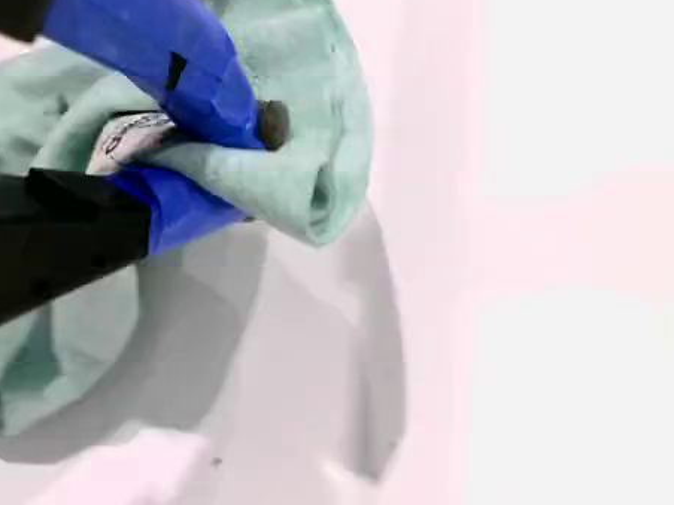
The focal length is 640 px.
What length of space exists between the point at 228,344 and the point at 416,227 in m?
0.061

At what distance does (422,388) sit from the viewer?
0.158m

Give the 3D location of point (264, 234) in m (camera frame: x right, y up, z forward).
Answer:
(-0.021, 0.006, 0.180)

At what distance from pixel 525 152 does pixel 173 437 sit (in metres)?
0.122

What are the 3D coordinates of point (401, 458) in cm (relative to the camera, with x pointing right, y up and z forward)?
(1.5, -5.2, 15.6)

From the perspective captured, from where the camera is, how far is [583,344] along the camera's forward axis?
0.153 meters

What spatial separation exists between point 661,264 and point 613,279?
0.035 ft

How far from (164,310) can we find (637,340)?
120 millimetres

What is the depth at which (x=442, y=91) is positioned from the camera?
179 millimetres

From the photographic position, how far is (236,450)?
0.166 meters

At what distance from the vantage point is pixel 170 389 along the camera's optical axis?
6.84 inches

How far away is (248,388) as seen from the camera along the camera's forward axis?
0.555 ft

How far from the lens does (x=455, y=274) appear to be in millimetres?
164

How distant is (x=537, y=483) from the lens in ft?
0.485

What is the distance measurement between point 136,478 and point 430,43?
153 mm

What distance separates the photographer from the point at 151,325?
18.1 centimetres

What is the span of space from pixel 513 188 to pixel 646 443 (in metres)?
0.069

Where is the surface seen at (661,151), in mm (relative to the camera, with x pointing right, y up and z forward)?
(79, 28, 160)
